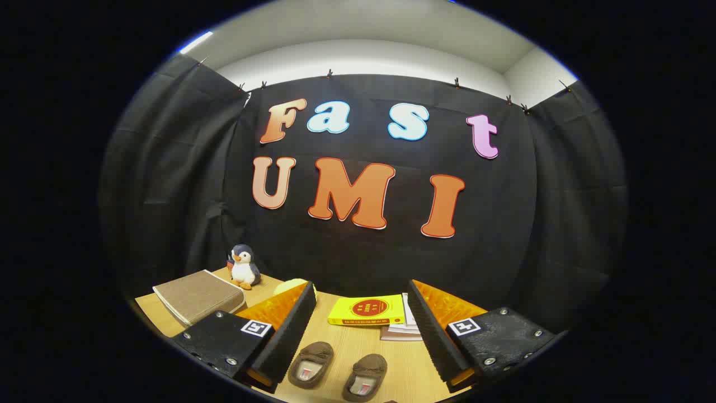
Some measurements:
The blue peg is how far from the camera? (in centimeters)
Blue peg not found.

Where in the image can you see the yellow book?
(366, 310)

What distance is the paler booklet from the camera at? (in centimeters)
48.2 cm.

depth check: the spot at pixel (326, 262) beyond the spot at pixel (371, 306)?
Yep.

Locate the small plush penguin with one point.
(244, 267)

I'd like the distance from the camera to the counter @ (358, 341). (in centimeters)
45.2 cm.

